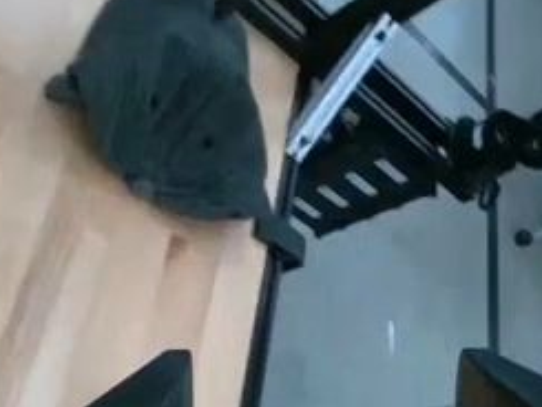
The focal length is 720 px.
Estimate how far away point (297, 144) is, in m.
0.675
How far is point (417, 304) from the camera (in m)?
2.322
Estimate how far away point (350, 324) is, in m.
2.048
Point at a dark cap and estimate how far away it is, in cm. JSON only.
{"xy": [153, 78], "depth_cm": 51.1}
